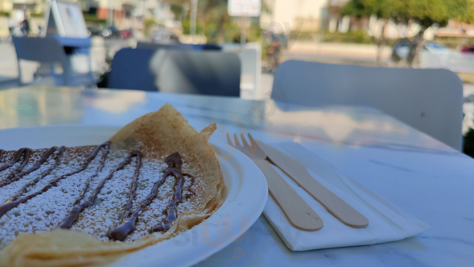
### How far is the dark blue chair @ (176, 71) from where the picture was taken (meters)?
It's about 1.269 m away.

### Which one is less deep in the scene, the white paper napkin @ (333, 227) or the spot at pixel (398, 105)?
That's the white paper napkin @ (333, 227).

### What depth would a depth sensor at the camera report for the wooden fork @ (280, 188) (meters)?
Maybe 0.376 m.

### Distance, the wooden fork @ (280, 188) to the wooden knife @ (315, 187) (meters)?
Roughly 0.035 m.

